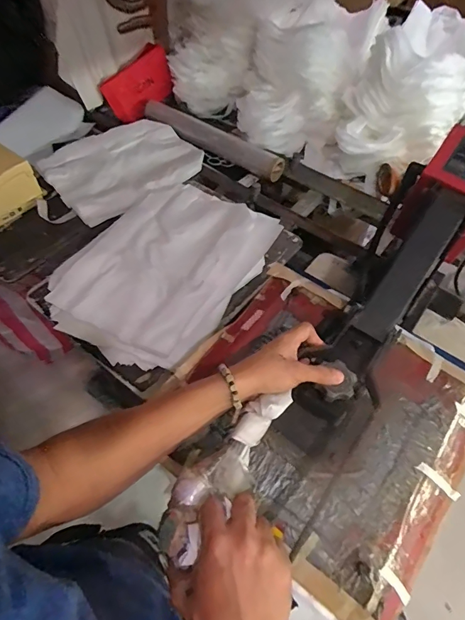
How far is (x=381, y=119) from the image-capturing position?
1006 millimetres

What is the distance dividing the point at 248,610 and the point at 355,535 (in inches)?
8.27

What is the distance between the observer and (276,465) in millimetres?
517

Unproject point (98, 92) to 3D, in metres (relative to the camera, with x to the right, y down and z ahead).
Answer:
(-0.405, -0.660, 1.160)

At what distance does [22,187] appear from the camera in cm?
96.9

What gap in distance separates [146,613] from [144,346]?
0.39m

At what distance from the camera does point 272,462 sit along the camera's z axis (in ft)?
1.71

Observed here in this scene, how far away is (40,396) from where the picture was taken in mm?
1580

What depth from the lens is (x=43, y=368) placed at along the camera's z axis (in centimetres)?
156.1

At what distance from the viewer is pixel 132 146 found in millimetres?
1061

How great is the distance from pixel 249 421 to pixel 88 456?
0.18 metres

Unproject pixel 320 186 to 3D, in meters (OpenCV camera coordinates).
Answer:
(0.267, -0.373, 1.154)

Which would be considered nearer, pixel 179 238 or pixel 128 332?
pixel 128 332

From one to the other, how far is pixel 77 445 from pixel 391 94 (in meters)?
1.05

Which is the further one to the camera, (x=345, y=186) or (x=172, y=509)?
(x=345, y=186)

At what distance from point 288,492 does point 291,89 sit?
1.02m

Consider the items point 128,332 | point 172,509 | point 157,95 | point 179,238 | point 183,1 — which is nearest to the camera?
point 172,509

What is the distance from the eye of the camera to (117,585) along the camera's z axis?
1.361 feet

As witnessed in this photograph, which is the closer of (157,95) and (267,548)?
(267,548)

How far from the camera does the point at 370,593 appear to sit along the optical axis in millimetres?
446

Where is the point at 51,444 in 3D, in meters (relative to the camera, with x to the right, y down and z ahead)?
(-0.197, 0.146, 0.429)

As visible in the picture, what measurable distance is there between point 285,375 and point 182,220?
546 millimetres

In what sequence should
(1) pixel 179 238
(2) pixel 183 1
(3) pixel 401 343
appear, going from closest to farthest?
(3) pixel 401 343, (1) pixel 179 238, (2) pixel 183 1
